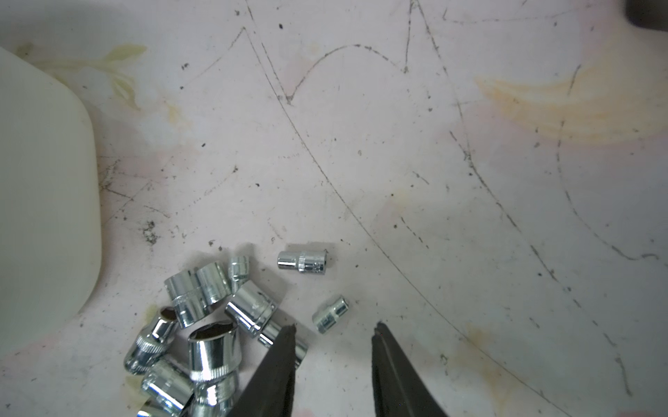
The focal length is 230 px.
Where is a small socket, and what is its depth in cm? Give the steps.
Pixel: (331, 315)
Opposite edges: (316, 327), (344, 298)
Size in the image = √((344 − 316)² + (327 − 298)²) = 40 px
Actual size ≈ 2.2 cm
Depth = focal length × actual size / size in the image = 230 × 2.2 / 40 = 12.7 cm
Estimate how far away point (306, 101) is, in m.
0.142
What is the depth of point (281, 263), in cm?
12.6
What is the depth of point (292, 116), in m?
0.142
